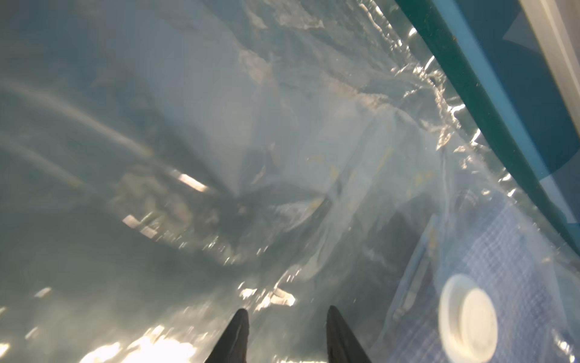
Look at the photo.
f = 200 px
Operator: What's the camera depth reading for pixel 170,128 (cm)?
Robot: 10.9 cm
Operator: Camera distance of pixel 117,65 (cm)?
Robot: 9.9 cm
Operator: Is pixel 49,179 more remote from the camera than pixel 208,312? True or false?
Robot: False
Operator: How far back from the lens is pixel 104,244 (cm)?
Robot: 10.0 cm
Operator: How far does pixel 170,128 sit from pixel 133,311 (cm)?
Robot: 9.1 cm
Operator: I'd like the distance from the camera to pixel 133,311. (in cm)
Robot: 10.5 cm
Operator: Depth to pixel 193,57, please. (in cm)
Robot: 11.1 cm
